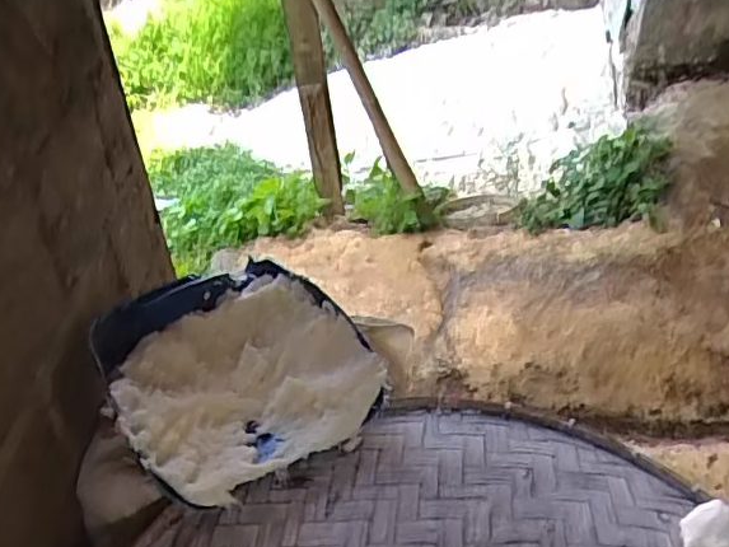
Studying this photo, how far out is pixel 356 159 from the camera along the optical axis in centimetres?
261.7

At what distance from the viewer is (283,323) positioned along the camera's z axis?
0.946 meters

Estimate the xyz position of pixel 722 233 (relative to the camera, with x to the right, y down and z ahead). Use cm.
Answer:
(106.5, -11.9, 211.5)

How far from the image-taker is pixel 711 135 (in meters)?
2.597

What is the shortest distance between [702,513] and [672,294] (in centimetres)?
135.9

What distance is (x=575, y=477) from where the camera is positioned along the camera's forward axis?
800 mm

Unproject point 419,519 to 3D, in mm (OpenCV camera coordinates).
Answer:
(59, 263, 768)

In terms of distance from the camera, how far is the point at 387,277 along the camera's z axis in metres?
2.156

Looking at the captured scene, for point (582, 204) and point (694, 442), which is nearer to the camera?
point (694, 442)

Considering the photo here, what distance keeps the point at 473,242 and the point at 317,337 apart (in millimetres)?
1435

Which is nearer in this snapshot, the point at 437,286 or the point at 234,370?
the point at 234,370

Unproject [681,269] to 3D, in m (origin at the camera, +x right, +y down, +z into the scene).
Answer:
(0.906, -0.013, 2.033)

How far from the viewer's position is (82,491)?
860 millimetres

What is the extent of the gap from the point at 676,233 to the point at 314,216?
3.663 ft

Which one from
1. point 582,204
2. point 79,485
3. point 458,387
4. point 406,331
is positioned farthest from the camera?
point 582,204

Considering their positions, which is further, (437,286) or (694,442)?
(437,286)

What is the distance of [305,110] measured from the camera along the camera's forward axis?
206.7 centimetres

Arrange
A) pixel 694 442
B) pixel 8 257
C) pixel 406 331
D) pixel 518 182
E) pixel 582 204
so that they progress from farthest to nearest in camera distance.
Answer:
pixel 518 182 > pixel 582 204 > pixel 694 442 > pixel 406 331 > pixel 8 257

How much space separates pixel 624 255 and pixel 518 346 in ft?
1.584

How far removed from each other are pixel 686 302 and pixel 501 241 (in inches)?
23.08

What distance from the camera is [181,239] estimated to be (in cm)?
238.5

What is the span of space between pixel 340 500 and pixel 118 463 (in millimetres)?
275

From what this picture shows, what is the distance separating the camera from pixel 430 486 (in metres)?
0.801
